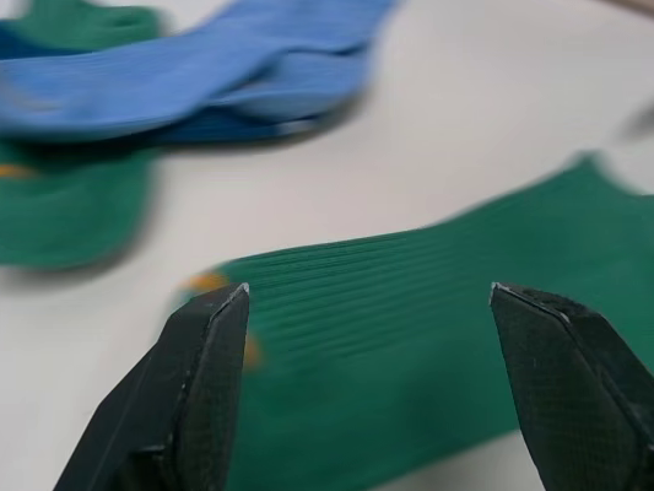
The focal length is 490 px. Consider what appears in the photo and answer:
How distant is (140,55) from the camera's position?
248mm

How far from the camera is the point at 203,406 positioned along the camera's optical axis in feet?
0.210

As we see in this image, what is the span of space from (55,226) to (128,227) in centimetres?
2.4

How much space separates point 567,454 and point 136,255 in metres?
0.155

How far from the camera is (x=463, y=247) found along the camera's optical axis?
0.604 feet

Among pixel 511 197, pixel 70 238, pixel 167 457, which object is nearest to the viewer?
pixel 167 457

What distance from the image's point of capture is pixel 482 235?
188 mm

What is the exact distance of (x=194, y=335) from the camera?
6.9 centimetres

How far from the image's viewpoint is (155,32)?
0.931 ft

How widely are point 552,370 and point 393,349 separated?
8.5cm

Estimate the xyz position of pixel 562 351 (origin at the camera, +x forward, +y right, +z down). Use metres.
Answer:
(0.070, 0.034, 0.015)

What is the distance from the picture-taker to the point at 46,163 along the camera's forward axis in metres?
0.176

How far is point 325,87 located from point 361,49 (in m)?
0.063

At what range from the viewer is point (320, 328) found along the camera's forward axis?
15.9cm

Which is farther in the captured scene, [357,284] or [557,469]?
[357,284]

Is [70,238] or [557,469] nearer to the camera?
[557,469]

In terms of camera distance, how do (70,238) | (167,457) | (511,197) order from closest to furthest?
(167,457) → (70,238) → (511,197)

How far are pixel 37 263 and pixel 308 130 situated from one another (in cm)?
13.2

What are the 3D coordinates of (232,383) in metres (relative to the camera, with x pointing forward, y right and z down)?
(0.080, -0.016, 0.023)

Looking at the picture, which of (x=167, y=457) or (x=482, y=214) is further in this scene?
(x=482, y=214)

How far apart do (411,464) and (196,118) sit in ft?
0.520

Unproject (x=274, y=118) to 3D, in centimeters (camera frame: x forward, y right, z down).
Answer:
(21.3, -2.3, -5.6)

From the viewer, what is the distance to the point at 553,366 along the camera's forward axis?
72 mm
